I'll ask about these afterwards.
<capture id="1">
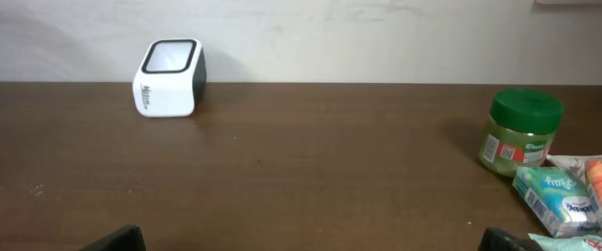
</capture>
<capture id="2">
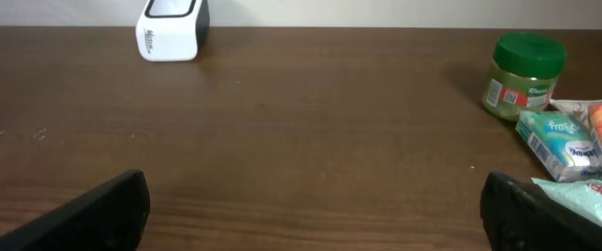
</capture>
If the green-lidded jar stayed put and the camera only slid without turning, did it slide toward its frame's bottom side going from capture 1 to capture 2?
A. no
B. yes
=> B.
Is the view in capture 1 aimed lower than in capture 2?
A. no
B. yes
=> A.
